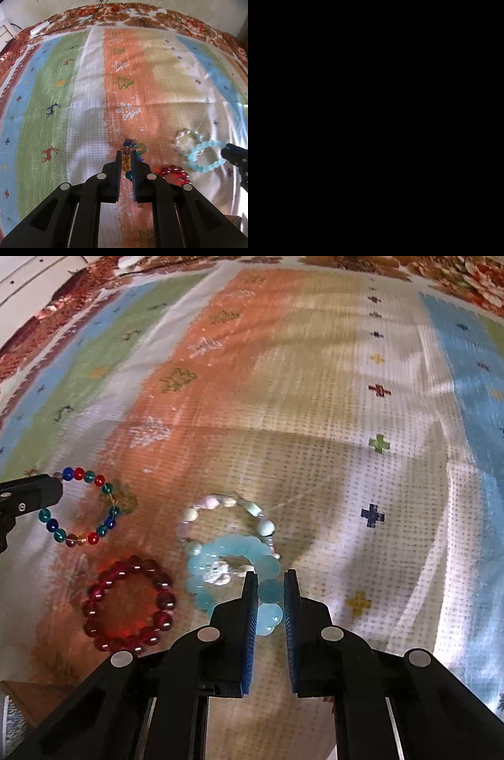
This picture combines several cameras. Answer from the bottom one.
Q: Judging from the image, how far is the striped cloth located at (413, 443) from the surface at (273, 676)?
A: ~18.6 centimeters
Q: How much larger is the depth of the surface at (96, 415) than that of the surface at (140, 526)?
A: 6.1 centimeters farther.
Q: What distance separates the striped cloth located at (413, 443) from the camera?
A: I'd estimate 18.3 centimeters.
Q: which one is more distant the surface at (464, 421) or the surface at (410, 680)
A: the surface at (464, 421)
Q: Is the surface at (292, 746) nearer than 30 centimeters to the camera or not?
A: yes
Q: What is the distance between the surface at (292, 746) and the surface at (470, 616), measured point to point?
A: Close to 13.6 centimeters.
